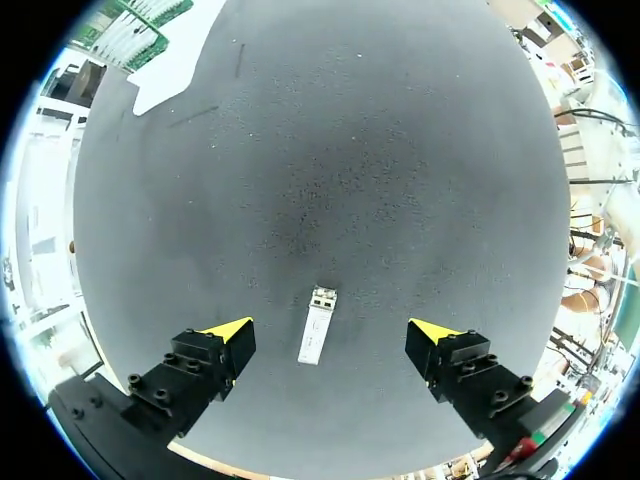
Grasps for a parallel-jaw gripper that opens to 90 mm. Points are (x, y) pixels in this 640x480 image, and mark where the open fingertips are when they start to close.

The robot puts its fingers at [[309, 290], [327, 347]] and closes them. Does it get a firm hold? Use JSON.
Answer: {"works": false, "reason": "slips"}

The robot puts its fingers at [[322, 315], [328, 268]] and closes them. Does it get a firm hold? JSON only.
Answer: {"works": false, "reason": "slips"}

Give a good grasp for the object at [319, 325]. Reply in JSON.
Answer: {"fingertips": [[288, 321], [343, 334]]}

